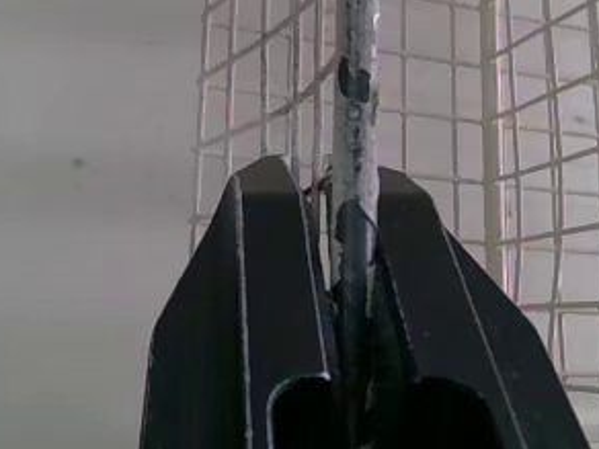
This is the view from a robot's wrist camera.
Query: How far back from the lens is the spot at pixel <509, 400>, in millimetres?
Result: 65mm
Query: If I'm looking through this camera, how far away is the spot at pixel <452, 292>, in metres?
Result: 0.072m
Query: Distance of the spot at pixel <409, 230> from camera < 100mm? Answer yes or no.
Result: yes
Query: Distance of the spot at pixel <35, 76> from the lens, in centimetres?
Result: 16.4cm
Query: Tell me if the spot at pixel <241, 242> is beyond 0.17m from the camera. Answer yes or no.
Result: no
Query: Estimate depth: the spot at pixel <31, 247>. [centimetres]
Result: 16.0cm
